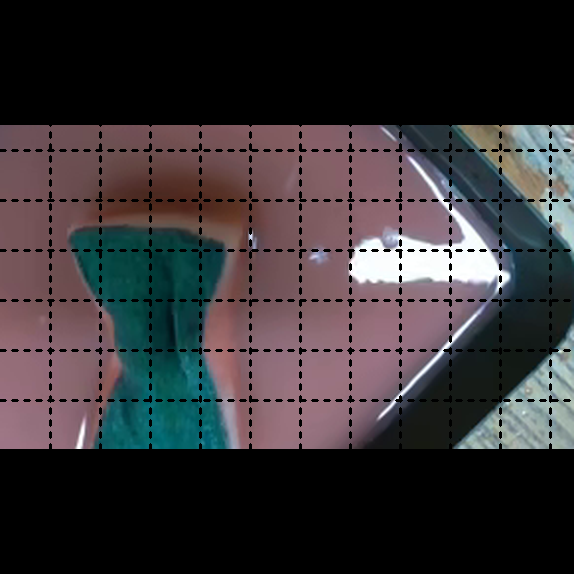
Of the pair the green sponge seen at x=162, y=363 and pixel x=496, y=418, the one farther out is pixel x=496, y=418.
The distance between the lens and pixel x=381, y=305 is 227 millimeters.
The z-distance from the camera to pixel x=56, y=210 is 214 millimeters.
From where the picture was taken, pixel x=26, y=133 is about 208 millimeters away.
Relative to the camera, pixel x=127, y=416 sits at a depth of 205 millimeters.
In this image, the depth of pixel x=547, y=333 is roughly 202 millimeters.
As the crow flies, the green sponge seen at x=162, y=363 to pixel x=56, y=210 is 62 millimeters.
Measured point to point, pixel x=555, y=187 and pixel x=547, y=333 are 59 millimeters apart.
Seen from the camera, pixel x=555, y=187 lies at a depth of 227 millimeters.
